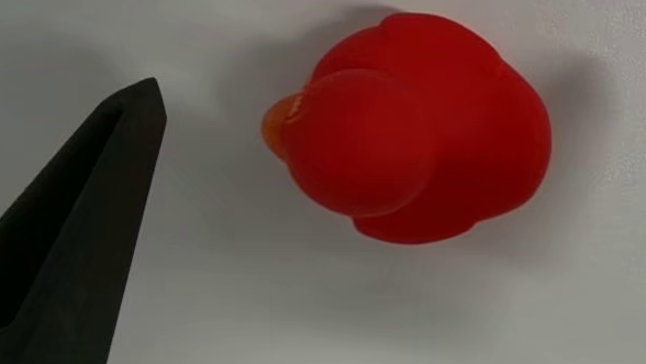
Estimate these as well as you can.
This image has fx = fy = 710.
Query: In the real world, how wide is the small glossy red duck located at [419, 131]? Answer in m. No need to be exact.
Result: 0.05
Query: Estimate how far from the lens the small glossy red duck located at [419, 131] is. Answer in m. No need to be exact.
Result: 0.12
